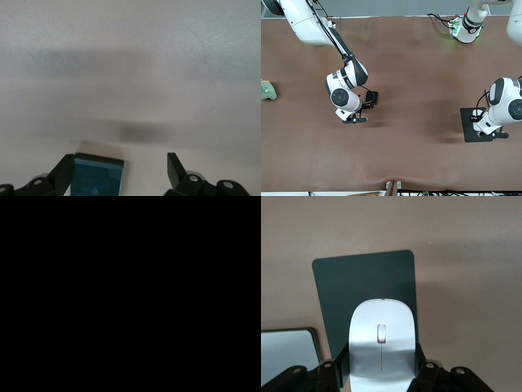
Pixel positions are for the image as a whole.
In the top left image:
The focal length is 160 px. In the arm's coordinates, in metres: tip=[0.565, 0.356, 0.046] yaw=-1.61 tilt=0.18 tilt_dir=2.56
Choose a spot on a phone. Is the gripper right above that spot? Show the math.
Phone: at (98, 175)
Where the gripper would land: (126, 133)
Offset right in the image ≈ -0.038 m
Offset up in the image ≈ -0.057 m
Image right, in the arm's axes = (cos(yaw), sin(yaw)) = (cos(-1.61), sin(-1.61)) = (-0.039, -0.999)
Image up, in the arm's axes = (-sin(yaw), cos(yaw)) = (0.999, -0.039)
Move = offset right × image right + offset up × image up = -0.038 × (-0.039, -0.999) + (-0.057) × (0.999, -0.039) = (-0.055, 0.040) m
Target = tip + move = (0.565, 0.356) + (-0.055, 0.040) = (0.510, 0.396) m
Length of the move = √((-0.055)² + 0.040²) = 0.068 m
Lined up (within 0.02 m)? 0.068 ≥ 0.02, so no
